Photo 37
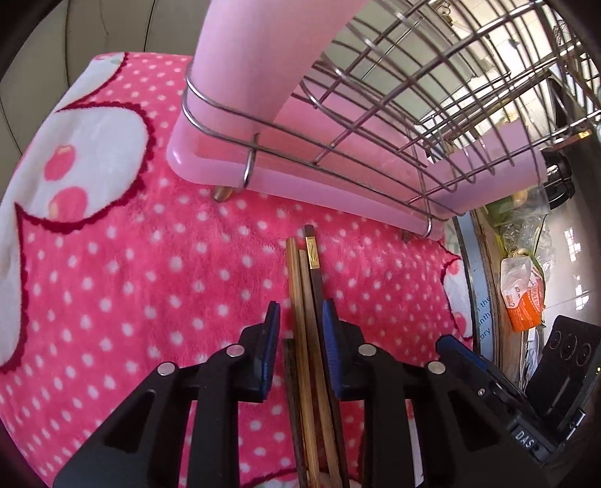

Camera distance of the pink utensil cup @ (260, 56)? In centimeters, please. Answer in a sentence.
From the viewpoint of this photo, the pink utensil cup @ (260, 56) is 6.7 centimetres away.
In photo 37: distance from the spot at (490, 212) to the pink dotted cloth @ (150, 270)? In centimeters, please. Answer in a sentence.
The estimated distance from the pink dotted cloth @ (150, 270) to the spot at (490, 212) is 53.1 centimetres.
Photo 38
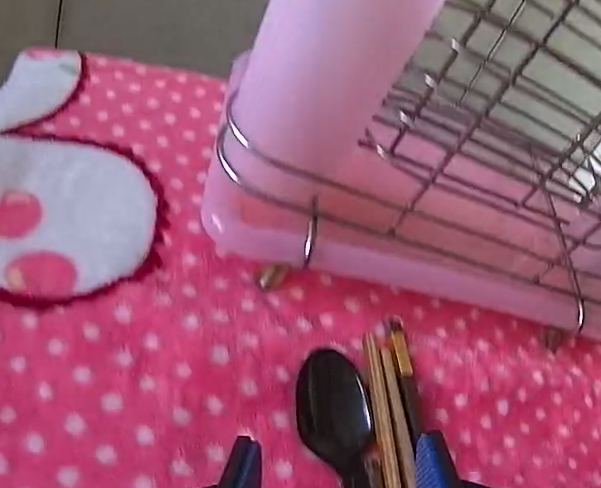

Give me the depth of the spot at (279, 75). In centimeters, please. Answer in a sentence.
The spot at (279, 75) has a depth from the camera of 18.9 centimetres.
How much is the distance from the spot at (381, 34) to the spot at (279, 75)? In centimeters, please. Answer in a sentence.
As the crow flies, the spot at (381, 34) to the spot at (279, 75) is 4.3 centimetres.
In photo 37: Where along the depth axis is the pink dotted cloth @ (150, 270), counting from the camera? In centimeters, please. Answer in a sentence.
The pink dotted cloth @ (150, 270) appears at a camera distance of 10.6 centimetres.
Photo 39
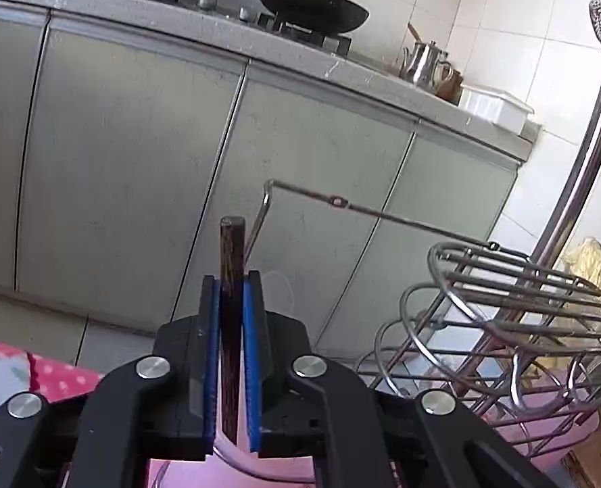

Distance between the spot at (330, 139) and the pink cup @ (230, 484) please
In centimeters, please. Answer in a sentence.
In the real scene, the spot at (330, 139) and the pink cup @ (230, 484) are separated by 76.1 centimetres, point to point.
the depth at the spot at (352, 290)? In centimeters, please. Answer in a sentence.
The distance from the camera to the spot at (352, 290) comes out to 106.1 centimetres.
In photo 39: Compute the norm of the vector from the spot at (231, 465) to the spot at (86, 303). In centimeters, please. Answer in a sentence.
Going straight from the spot at (231, 465) to the spot at (86, 303) covers 90.8 centimetres.
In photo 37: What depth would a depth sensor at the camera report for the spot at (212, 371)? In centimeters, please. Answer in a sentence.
From the look of it, the spot at (212, 371) is 6.6 centimetres from the camera.
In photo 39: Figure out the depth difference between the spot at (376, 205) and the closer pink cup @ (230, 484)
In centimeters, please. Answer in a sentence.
The distance from the camera to the spot at (376, 205) exceeds that to the pink cup @ (230, 484) by 80.1 centimetres.
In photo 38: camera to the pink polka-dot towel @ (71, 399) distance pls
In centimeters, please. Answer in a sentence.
The pink polka-dot towel @ (71, 399) has a depth from the camera of 17.8 centimetres.
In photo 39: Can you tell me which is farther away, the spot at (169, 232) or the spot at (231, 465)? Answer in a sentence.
When the spot at (169, 232) and the spot at (231, 465) are compared by camera distance, the farther is the spot at (169, 232).
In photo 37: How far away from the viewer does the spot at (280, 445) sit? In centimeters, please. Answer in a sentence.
The spot at (280, 445) has a depth from the camera of 10.6 centimetres.
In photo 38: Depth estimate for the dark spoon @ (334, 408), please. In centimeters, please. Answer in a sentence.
The range from the camera to the dark spoon @ (334, 408) is 20.5 centimetres.
